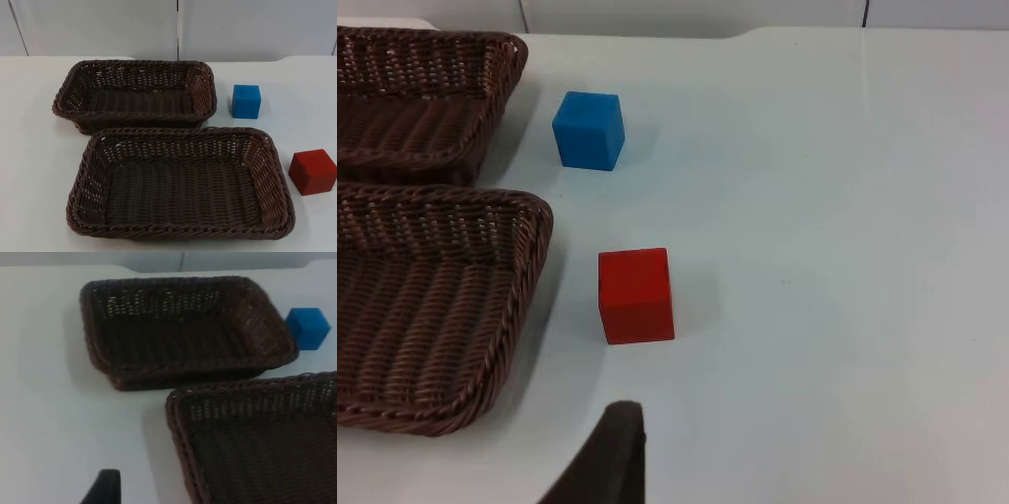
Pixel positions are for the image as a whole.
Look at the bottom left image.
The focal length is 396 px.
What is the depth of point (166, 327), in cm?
63.4
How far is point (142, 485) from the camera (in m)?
0.470
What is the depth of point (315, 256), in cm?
85.1
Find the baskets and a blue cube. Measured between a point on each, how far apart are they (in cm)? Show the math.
Baskets: at (175, 335), depth ≈ 62.4 cm
Blue cube: at (309, 326), depth ≈ 62.1 cm
Difference across the image ≈ 20.7 cm
Depth difference = 62.4 - 62.1 = 0.3 cm
Distance = √(difference across the image² + depth difference²) = √(20.7² + 0.3²) = 20.7 cm
